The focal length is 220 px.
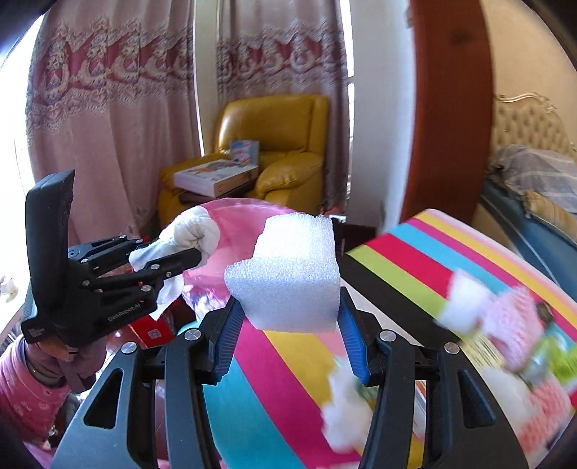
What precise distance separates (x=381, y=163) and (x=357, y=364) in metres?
1.49

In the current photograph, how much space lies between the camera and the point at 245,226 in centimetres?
46.6

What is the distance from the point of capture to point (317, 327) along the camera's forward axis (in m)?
0.12

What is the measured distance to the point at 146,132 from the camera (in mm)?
1035

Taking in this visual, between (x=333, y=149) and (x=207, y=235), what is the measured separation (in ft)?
5.09

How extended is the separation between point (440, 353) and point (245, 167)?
1246 mm

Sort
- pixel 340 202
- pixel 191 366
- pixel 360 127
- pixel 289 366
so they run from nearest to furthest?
pixel 191 366, pixel 289 366, pixel 360 127, pixel 340 202

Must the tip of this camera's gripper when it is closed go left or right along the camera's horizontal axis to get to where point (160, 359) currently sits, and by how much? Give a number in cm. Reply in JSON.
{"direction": "left", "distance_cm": 4.9}

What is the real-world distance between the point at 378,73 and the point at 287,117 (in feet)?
2.22

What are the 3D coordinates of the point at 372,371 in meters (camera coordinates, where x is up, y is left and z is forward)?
(-0.043, -0.027, 0.060)

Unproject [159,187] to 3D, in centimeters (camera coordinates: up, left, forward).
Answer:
(34.1, 86.5, 126.1)

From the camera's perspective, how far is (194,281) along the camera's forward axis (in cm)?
26.7

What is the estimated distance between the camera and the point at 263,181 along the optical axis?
3.173ft

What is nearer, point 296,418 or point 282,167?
point 296,418

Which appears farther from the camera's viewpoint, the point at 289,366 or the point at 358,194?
the point at 358,194

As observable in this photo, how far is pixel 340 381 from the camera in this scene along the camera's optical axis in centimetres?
15.2

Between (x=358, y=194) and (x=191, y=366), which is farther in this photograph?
(x=358, y=194)

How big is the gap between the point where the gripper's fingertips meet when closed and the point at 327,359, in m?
0.12

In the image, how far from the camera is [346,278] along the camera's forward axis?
304 millimetres

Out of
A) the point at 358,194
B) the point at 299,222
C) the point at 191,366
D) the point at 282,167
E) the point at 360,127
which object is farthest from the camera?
the point at 358,194

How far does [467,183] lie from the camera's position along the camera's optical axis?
51.8 cm

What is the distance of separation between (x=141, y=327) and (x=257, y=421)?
85.8cm

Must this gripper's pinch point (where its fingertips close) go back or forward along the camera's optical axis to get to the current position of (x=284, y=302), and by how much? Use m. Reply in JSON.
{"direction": "back", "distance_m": 0.022}

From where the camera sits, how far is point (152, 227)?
1.25 meters

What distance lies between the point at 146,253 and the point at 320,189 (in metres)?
1.34

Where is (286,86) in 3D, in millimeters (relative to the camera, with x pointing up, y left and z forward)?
(1194, 28, 1452)

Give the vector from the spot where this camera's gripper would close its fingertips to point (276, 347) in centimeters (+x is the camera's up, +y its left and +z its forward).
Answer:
(-8.0, 1.6, 9.1)
